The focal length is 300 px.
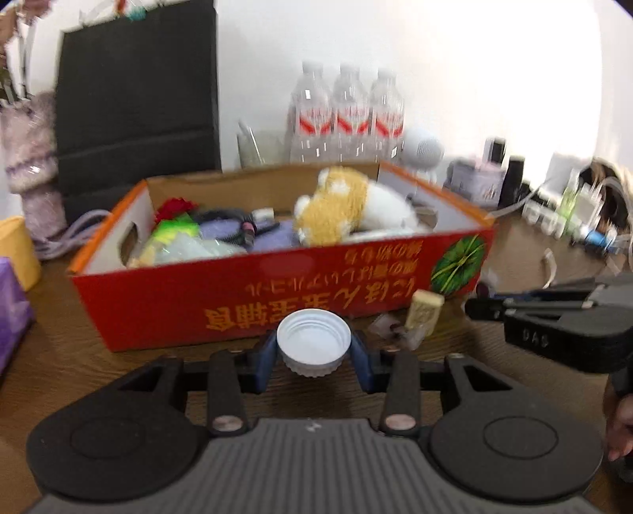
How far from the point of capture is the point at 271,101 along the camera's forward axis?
437 mm

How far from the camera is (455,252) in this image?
21.6cm

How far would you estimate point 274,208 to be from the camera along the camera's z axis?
396mm

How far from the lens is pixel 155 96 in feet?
0.980

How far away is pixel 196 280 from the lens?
0.167 meters

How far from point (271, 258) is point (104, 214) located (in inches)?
11.59

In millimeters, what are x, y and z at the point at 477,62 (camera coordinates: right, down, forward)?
(345, -429, 447)

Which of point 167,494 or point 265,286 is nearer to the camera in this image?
point 167,494

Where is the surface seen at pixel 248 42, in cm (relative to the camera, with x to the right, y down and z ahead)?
(-10.8, -36.2, 37.2)

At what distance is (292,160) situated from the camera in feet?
1.495

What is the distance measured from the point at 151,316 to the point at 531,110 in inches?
33.82

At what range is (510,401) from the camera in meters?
0.059

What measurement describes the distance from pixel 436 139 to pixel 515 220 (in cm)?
21.8

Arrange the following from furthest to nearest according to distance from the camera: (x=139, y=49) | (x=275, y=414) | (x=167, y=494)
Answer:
(x=139, y=49) → (x=275, y=414) → (x=167, y=494)

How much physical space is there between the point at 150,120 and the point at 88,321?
0.869ft

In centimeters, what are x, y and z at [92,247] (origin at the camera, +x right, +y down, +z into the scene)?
(-16.8, -1.3, 17.7)

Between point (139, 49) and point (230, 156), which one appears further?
point (230, 156)

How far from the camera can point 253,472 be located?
44 millimetres

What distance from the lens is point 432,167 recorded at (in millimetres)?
491

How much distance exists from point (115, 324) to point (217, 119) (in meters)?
0.317

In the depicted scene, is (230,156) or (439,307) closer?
(439,307)

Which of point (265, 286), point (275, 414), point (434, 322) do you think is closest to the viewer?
point (275, 414)

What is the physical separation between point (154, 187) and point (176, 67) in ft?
0.533
